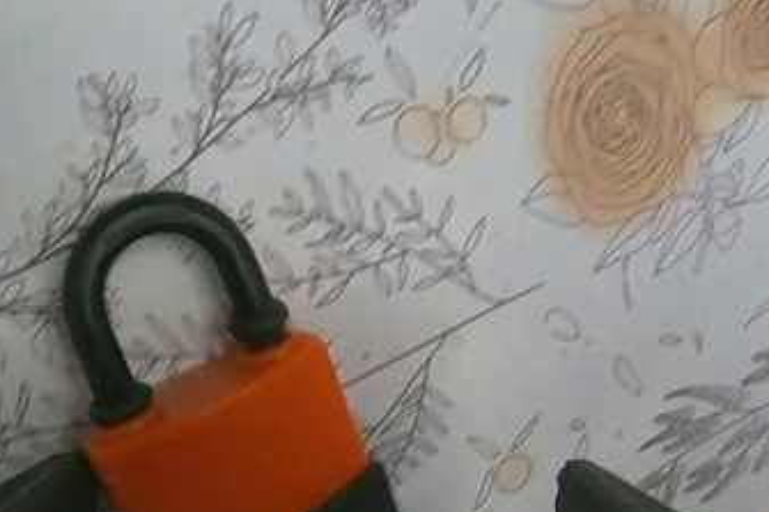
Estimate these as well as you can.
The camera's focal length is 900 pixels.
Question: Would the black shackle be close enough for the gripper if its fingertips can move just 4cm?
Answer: Nope.

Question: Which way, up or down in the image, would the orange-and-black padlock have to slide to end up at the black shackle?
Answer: Up.

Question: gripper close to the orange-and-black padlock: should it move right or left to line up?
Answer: Left.

